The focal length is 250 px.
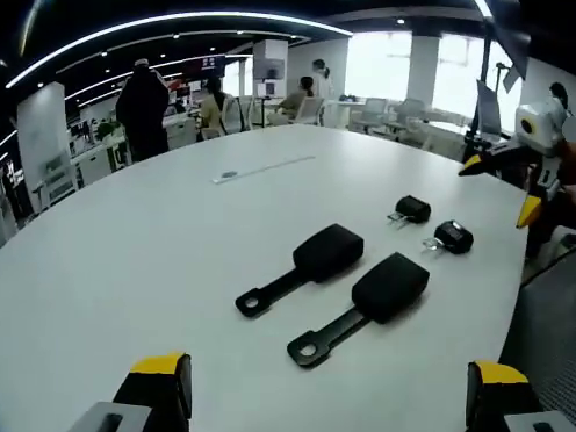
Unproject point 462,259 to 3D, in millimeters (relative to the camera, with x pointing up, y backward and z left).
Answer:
(-55, -275, -240)

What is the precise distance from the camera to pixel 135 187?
576 millimetres

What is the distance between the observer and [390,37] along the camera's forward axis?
346.1cm

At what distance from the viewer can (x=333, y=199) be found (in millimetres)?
436

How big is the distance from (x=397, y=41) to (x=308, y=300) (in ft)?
16.330

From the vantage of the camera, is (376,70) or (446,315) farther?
(376,70)

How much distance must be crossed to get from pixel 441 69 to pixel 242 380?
4624mm

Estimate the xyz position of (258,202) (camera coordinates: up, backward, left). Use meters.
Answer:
(0.024, -0.433, 0.052)

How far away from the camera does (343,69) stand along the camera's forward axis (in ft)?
14.372

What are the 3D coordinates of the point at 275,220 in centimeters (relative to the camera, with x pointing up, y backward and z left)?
(-0.6, -38.1, 1.9)

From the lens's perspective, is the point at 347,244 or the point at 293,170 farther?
the point at 293,170

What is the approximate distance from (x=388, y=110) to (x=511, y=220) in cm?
358.6

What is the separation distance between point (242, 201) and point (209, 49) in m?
6.527

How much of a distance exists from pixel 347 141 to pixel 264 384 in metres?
0.827

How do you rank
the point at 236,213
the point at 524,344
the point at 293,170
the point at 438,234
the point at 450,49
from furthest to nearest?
the point at 450,49 > the point at 293,170 > the point at 236,213 > the point at 438,234 > the point at 524,344

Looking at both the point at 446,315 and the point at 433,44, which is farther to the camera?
the point at 433,44

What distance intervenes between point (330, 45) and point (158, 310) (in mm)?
5789

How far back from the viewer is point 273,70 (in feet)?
13.592

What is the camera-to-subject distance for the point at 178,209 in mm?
436

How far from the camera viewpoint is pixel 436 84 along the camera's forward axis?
316.7 centimetres

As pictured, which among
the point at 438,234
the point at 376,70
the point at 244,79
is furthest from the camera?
the point at 244,79

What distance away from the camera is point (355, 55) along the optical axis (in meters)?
4.095

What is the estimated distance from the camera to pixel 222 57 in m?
5.105
